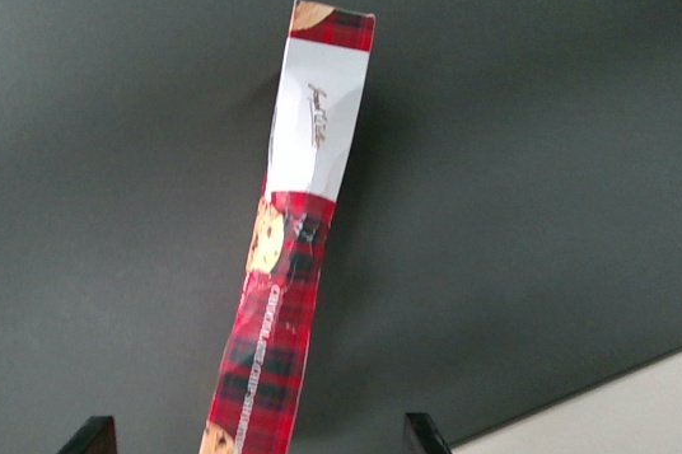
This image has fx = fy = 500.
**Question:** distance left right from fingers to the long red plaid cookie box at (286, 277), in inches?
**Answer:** Right: 0.4 in

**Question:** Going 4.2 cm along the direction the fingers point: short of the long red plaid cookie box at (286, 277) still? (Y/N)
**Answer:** Y

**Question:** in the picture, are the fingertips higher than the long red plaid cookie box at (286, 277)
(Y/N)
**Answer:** N

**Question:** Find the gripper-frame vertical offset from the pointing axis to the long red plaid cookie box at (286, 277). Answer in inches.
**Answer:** Up: 1.3 in

